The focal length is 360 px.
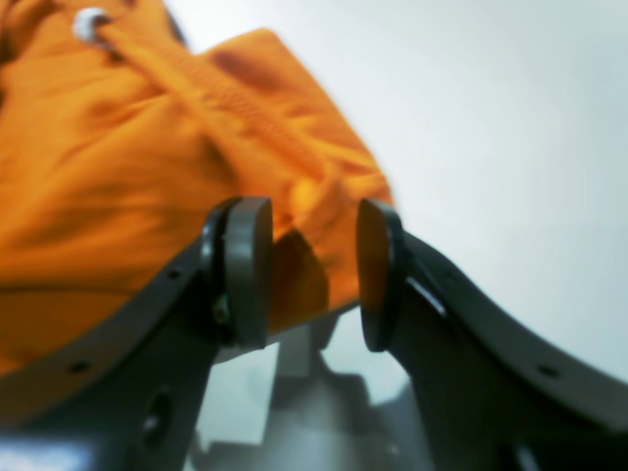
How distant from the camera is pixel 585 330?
12.4 centimetres

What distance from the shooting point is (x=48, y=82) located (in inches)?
5.59

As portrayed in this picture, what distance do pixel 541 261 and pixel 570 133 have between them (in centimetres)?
5.0

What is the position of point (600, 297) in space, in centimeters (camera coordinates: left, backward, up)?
(-9.9, -12.5, -2.1)

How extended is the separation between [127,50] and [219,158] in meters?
0.059

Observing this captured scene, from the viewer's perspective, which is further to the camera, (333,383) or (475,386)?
(333,383)

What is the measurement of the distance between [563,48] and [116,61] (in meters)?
0.175

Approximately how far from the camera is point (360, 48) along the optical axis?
15.2cm

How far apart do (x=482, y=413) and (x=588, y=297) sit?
0.094 m

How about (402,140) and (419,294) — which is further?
(402,140)

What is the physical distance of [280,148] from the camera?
119 mm

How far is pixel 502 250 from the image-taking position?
0.132 metres

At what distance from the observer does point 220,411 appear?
0.139 meters

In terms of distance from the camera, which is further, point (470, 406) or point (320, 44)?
point (320, 44)

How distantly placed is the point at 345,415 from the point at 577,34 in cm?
17.0

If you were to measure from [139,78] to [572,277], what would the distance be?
173 millimetres

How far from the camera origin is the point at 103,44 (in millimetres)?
140

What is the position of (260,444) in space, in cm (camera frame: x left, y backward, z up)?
(2.1, -13.5, -7.9)

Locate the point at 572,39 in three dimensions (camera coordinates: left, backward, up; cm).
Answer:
(-10.0, -14.0, 7.6)

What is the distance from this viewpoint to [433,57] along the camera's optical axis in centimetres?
14.7

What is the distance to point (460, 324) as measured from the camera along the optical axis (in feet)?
0.216
